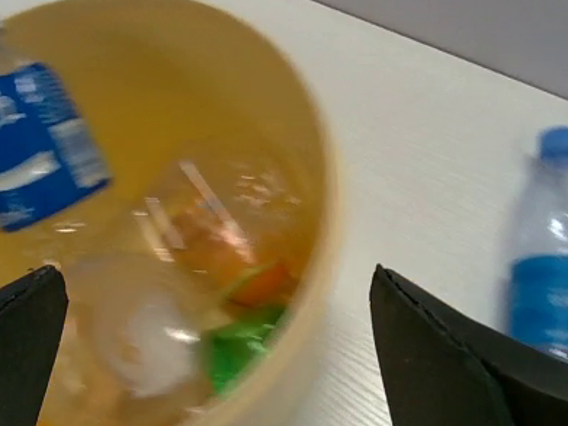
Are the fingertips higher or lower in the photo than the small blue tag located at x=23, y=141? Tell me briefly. The fingertips are lower in the photo.
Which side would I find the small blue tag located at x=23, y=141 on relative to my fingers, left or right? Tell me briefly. Looks like left.
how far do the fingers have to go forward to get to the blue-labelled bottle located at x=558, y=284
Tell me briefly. 12.0 cm or so.
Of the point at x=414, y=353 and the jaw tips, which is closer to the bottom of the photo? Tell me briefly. The point at x=414, y=353 is closer to the bottom edge than the jaw tips.
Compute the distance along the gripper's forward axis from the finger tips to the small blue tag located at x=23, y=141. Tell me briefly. Approximately 11.3 cm.
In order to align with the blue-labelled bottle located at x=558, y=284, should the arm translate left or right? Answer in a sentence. It's right for the blue-labelled bottle located at x=558, y=284.
